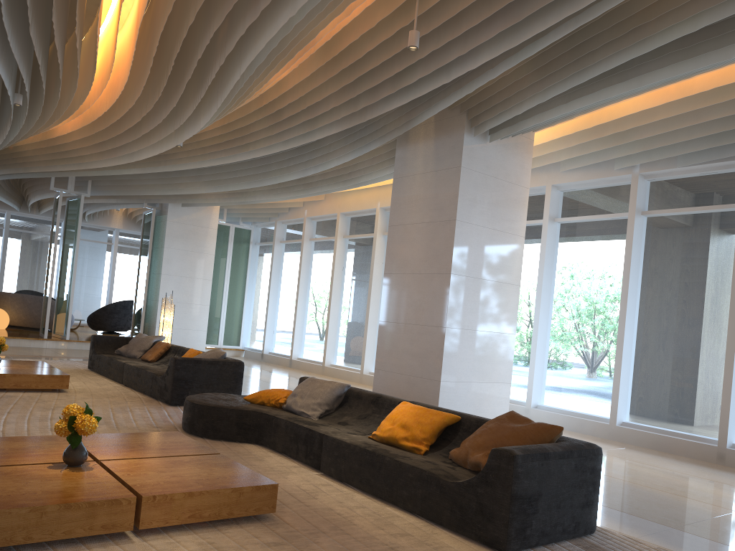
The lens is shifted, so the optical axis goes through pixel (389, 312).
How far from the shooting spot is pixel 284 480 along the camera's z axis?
4.65 metres

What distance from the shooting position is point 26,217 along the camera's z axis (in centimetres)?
1976

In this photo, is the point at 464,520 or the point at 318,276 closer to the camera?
the point at 464,520

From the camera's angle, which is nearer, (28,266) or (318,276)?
(318,276)

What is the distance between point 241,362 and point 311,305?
6.69 meters

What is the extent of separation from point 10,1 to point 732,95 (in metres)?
7.07

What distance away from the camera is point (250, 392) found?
953 centimetres

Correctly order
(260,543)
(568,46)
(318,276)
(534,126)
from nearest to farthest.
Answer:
(260,543)
(568,46)
(534,126)
(318,276)

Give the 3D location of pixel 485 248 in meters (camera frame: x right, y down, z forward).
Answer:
(1.16, -0.77, 7.69)

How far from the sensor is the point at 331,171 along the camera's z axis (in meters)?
11.1

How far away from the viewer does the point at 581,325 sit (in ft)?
29.6

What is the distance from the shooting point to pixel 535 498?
3.61 metres

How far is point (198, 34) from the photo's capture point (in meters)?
6.55

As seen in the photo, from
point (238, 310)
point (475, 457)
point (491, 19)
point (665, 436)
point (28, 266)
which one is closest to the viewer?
point (475, 457)

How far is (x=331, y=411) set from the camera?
591 centimetres

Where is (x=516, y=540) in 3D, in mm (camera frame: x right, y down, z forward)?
(704, 1267, 3530)

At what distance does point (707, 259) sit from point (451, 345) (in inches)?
131

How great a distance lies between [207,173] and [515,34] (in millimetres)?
8487

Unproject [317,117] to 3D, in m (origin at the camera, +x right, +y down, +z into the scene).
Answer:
(-0.90, -2.45, 7.99)

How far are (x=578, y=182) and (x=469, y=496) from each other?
652cm

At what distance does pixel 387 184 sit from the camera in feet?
40.5

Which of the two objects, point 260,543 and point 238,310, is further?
point 238,310

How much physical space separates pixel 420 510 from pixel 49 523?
209cm
